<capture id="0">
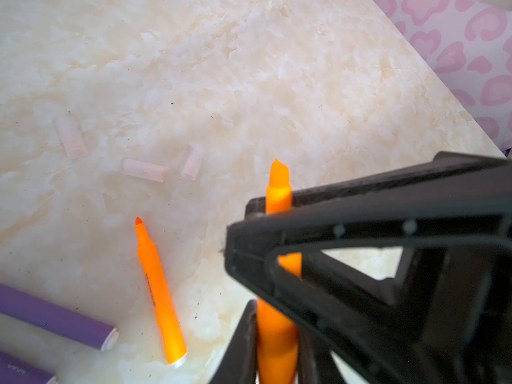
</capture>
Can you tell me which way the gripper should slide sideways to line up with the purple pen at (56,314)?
left
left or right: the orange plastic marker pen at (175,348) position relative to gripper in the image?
left
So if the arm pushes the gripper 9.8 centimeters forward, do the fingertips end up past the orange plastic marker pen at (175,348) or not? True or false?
true
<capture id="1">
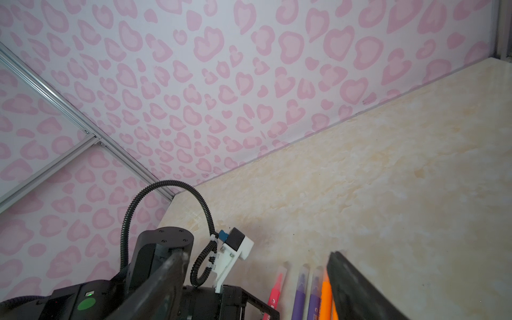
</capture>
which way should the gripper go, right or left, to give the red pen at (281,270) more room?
left
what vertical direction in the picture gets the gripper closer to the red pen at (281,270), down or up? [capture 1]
down
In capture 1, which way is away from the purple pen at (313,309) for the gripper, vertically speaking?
up
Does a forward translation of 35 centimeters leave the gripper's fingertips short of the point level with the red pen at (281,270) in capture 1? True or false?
false
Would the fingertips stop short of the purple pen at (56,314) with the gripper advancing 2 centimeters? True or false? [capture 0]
true
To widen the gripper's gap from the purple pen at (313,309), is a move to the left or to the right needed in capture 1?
left
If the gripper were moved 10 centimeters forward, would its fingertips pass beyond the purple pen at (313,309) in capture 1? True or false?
true
